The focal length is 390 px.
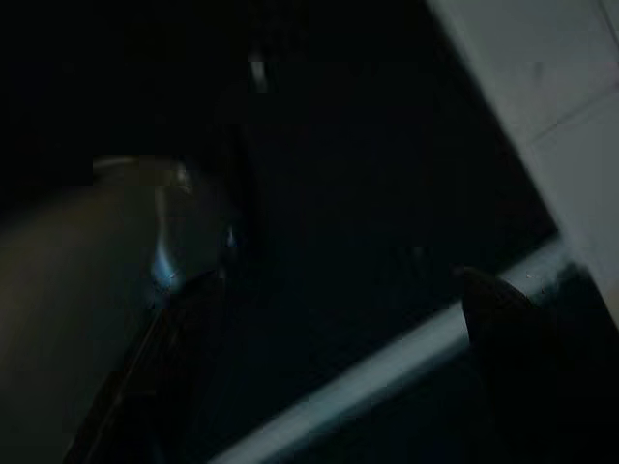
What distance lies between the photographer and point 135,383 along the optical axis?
0.066m

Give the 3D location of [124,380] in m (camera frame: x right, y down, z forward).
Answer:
(-0.031, 0.026, 0.066)

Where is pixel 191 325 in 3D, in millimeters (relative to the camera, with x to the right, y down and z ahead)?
(-25, 21, 83)

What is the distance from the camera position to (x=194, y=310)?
3.43 inches

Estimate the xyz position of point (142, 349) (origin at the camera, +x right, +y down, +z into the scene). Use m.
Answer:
(-0.030, 0.022, 0.071)

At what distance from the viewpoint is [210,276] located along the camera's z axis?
10.4 centimetres

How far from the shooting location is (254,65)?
1.463 ft

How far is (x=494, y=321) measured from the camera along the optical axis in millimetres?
90

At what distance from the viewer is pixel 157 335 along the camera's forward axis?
0.075m

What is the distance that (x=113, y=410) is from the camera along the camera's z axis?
0.206 ft

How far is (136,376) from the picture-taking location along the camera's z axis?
0.220 feet

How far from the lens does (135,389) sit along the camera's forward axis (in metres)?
0.066

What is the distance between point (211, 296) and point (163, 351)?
0.024 m
